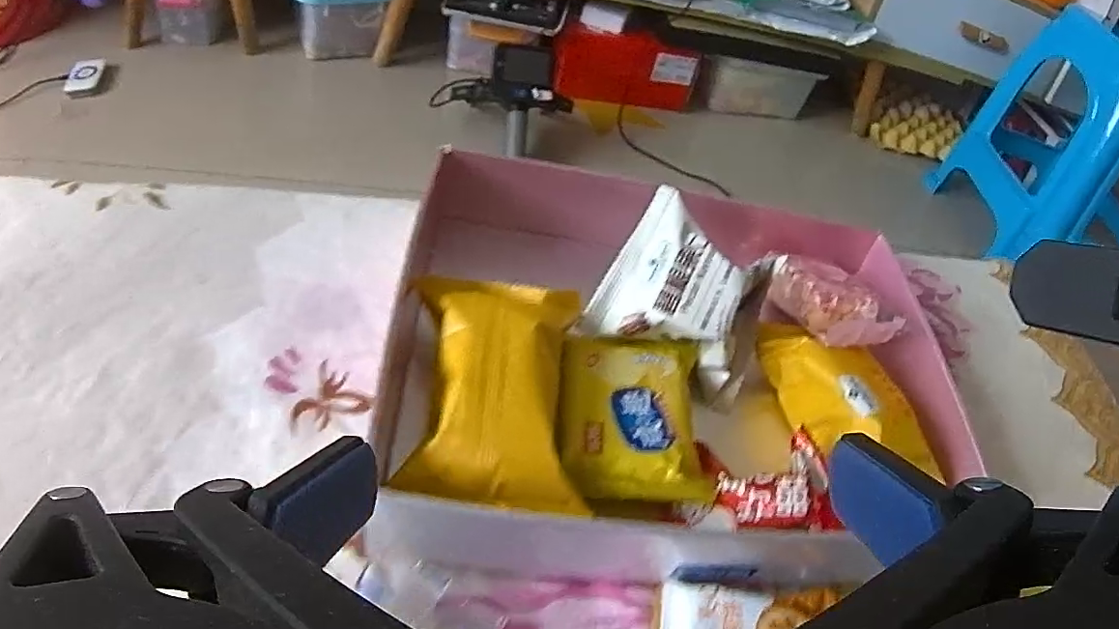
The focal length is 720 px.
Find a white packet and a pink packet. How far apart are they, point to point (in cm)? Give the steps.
White packet: pixel (670, 276), depth ≈ 31.0 cm
Pink packet: pixel (829, 300), depth ≈ 32.9 cm
Difference across the image ≈ 7.8 cm
Depth difference = 32.9 - 31.0 = 1.9 cm
Distance = sqrt(difference across the image^2 + depth difference^2) = sqrt(7.8^2 + 1.9^2) = 8.0 cm
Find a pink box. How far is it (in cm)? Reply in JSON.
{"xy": [404, 334], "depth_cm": 26.7}
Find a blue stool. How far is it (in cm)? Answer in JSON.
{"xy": [1080, 141], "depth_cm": 92.7}
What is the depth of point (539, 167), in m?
0.356
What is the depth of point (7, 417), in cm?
22.2
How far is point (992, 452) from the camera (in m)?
0.348
